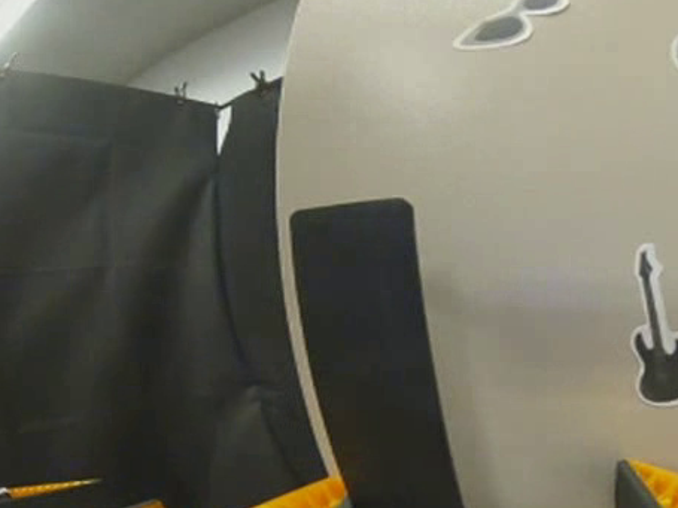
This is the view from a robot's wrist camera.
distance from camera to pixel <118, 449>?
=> 4.0 ft
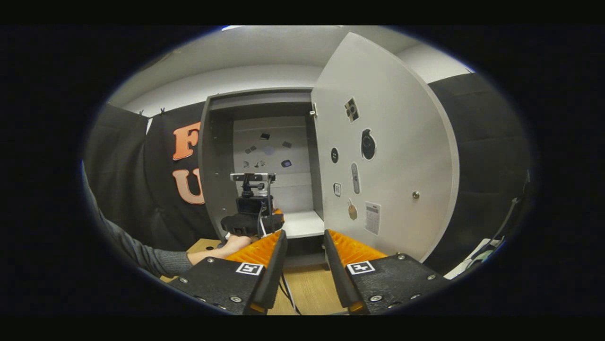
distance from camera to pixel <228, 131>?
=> 2.2 ft
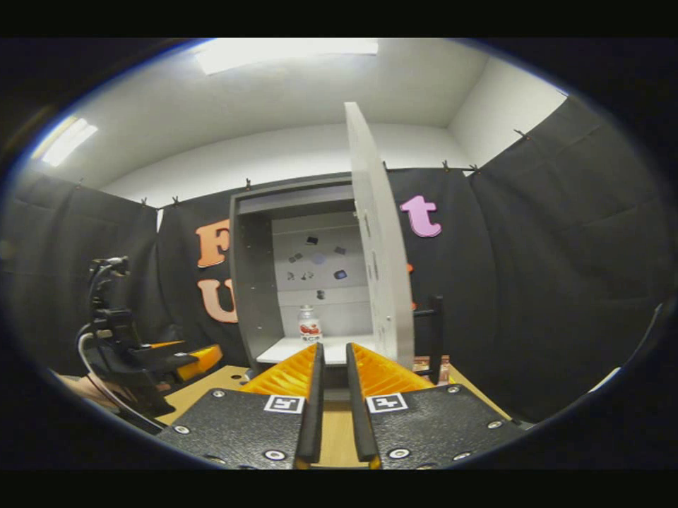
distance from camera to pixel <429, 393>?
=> 0.2 ft
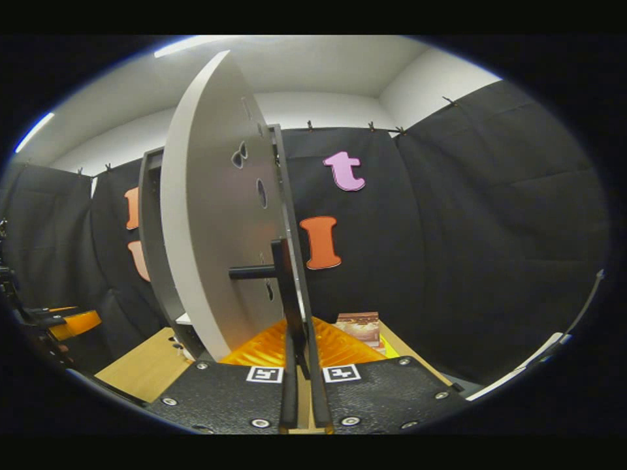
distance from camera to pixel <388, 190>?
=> 3.7 ft
